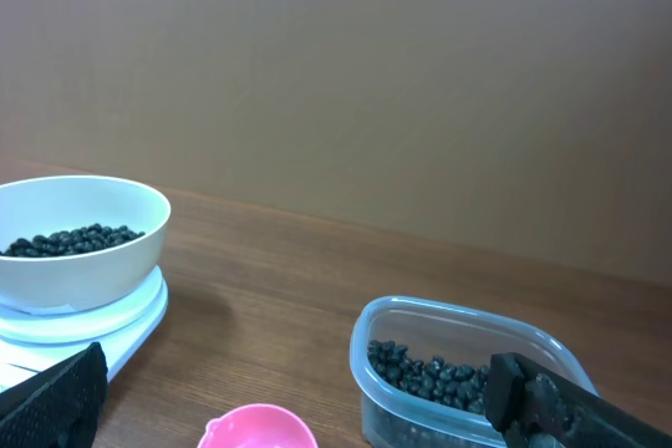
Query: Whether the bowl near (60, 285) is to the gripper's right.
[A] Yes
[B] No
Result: B
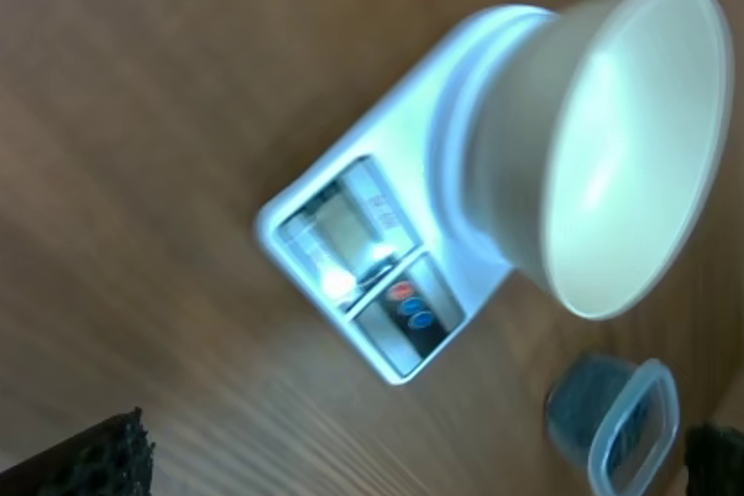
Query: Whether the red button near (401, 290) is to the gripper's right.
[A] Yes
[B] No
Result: B
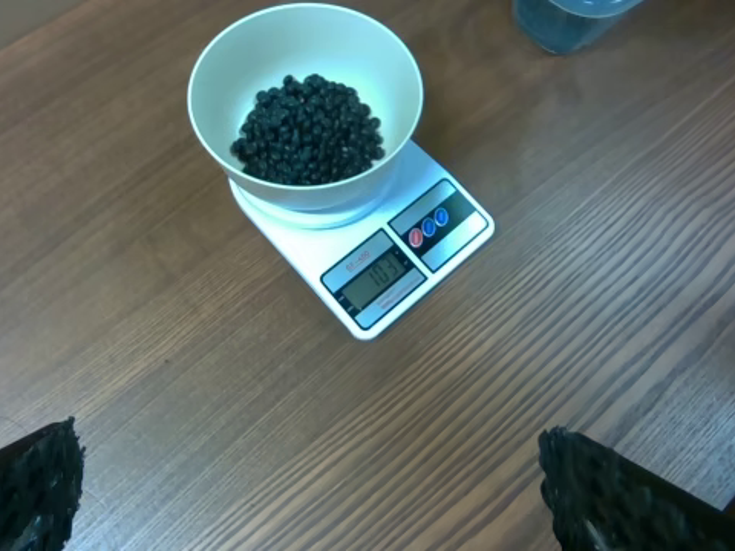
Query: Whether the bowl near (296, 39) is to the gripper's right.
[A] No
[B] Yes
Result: A
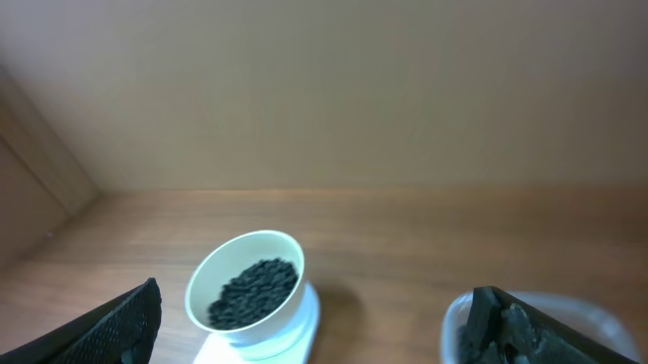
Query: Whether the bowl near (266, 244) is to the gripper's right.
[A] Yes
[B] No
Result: B
